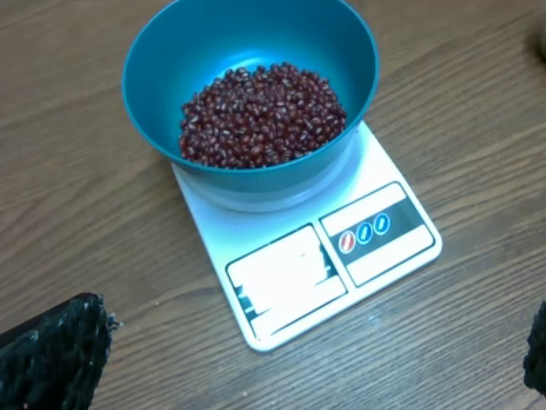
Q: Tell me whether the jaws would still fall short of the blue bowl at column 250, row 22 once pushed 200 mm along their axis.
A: yes
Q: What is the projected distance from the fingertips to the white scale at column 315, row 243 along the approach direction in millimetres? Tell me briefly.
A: Roughly 188 mm.
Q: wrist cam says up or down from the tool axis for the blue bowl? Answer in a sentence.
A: That's a move up.
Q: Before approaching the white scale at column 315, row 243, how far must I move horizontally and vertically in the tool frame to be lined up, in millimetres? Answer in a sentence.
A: You'd move 8 mm to the left and 118 mm down.
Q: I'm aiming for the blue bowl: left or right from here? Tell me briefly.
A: Left, that's it.
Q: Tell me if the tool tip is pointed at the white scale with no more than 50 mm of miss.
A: no
